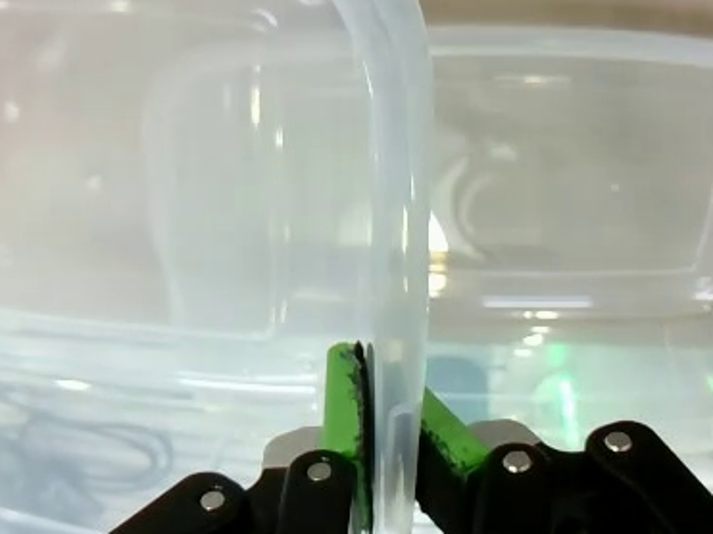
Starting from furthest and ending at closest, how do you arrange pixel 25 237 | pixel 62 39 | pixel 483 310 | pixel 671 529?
1. pixel 483 310
2. pixel 25 237
3. pixel 62 39
4. pixel 671 529

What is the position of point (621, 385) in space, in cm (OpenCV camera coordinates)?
(15.6, 7.1, 38.8)

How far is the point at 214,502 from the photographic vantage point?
0.332 ft

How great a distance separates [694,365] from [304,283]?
241mm

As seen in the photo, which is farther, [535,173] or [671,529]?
[535,173]

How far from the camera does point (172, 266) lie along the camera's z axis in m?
0.35

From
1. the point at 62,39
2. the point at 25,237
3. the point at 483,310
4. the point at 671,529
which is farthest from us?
the point at 483,310

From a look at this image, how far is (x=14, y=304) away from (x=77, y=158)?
0.10m

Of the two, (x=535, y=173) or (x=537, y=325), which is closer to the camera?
(x=535, y=173)

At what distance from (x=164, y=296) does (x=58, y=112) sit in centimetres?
11.1

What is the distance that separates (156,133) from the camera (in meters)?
0.32

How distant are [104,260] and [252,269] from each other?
0.08 metres

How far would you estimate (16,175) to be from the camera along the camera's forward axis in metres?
0.33

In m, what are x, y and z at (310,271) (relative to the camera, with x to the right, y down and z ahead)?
(-0.023, 0.002, 0.346)

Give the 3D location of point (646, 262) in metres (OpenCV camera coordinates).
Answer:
(0.170, -0.001, 0.385)

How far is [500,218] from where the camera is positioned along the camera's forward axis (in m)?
0.38

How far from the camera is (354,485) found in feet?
0.35

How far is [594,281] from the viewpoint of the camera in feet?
1.30

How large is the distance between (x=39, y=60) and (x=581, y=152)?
278mm

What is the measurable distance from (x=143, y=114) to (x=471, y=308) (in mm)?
219

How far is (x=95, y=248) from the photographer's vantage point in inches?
13.74

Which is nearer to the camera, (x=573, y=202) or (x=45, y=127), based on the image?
(x=45, y=127)

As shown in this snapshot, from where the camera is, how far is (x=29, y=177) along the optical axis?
33.3cm
